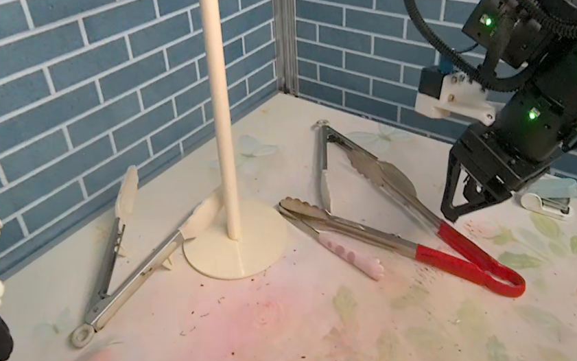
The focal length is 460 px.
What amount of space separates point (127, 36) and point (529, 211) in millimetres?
623

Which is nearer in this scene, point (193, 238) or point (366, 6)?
point (193, 238)

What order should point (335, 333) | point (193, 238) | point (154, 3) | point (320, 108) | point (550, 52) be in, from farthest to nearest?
point (320, 108)
point (154, 3)
point (193, 238)
point (335, 333)
point (550, 52)

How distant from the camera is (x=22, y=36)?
0.544 m

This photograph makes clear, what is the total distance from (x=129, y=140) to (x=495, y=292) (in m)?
0.557

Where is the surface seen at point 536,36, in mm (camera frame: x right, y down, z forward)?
(202, -109, 361)

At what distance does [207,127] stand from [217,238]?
306 millimetres

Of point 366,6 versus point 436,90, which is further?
point 366,6

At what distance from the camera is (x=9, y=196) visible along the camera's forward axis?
0.605 meters

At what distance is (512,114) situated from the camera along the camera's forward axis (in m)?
0.412

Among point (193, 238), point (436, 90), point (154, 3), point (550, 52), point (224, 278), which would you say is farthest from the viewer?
point (154, 3)

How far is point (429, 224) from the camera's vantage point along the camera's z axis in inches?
24.98

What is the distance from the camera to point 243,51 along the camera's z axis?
88.5cm

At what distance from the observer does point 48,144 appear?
0.623 meters

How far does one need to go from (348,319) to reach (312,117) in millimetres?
423

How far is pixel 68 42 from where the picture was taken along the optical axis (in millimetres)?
595

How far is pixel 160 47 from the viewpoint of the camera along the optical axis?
71.8 centimetres

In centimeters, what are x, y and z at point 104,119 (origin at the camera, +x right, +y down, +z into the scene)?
(-27.4, -8.7, 68.3)

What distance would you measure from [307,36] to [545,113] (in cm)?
62.7

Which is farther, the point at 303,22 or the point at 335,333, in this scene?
the point at 303,22

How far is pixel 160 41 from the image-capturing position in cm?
71.5

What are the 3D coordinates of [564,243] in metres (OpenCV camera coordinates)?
(0.358, 0.074, 0.603)

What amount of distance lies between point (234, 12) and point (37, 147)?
40.1cm
